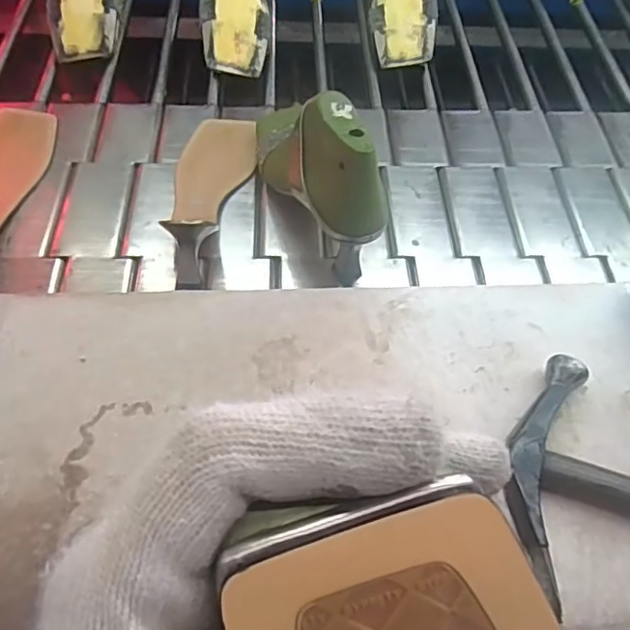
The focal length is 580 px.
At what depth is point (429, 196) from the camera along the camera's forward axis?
0.60 m

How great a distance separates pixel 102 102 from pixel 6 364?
1.198 feet

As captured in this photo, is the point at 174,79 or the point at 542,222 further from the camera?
the point at 174,79

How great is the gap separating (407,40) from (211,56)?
0.24 metres

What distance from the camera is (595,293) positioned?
1.534 ft

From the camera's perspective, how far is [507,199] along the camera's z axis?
0.60 metres

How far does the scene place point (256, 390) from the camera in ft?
1.33

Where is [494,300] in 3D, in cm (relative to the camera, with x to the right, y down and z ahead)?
(14.3, -1.2, 46.0)

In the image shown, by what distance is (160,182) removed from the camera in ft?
1.94

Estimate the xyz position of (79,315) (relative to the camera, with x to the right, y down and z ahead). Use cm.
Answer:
(-17.5, 0.0, 42.9)

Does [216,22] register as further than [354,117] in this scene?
Yes

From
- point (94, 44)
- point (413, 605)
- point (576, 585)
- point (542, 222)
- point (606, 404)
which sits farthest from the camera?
point (94, 44)

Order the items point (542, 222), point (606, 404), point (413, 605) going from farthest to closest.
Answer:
point (542, 222) → point (606, 404) → point (413, 605)

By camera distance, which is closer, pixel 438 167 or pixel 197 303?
pixel 197 303

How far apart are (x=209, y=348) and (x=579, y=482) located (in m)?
0.27

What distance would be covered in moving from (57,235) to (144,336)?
0.620ft

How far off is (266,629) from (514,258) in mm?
499

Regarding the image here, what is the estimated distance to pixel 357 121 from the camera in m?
0.45

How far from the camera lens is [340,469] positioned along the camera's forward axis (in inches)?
4.86

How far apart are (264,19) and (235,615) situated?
70.1 cm

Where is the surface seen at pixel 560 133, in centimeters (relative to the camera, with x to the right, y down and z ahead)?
(28.5, -21.0, 66.8)

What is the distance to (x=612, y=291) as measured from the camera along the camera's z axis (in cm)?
47.2

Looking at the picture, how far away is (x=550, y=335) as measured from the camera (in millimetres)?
443
